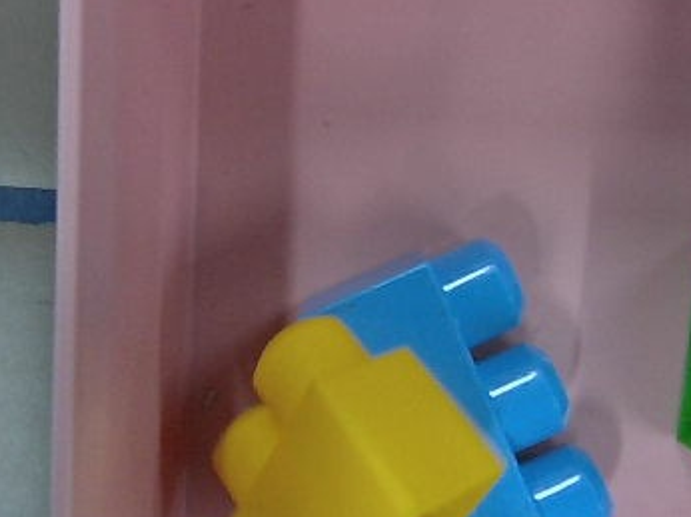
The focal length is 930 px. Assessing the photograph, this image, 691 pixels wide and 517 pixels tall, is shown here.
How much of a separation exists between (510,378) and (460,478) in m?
0.052

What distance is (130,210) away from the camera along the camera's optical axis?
0.201 m

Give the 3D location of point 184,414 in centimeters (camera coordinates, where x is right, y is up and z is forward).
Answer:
(-4.6, -4.5, 27.4)

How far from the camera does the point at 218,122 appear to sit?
0.266 metres

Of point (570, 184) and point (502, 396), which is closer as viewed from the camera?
point (502, 396)

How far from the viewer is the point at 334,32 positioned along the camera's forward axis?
10.38 inches

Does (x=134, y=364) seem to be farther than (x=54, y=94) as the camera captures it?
No

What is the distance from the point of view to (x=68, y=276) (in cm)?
17.1

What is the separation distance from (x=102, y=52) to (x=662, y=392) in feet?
0.627

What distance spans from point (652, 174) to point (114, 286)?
16.1 cm

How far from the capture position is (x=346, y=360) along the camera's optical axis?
0.763 ft

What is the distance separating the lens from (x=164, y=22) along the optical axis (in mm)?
224

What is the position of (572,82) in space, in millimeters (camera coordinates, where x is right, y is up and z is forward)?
(66, 51, 266)

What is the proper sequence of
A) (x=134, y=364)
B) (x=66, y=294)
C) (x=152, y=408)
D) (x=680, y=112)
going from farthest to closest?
(x=680, y=112) > (x=152, y=408) > (x=134, y=364) > (x=66, y=294)

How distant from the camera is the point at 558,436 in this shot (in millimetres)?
279

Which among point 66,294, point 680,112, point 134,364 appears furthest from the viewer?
point 680,112

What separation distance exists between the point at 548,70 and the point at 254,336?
0.380ft

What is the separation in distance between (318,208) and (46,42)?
0.090 metres

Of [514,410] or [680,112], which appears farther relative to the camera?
[680,112]

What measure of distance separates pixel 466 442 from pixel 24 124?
15.4 centimetres

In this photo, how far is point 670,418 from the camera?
0.278 m

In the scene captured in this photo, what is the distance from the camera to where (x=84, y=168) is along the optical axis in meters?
0.171

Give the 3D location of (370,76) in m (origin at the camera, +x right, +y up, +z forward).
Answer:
(0.007, 0.052, 0.265)
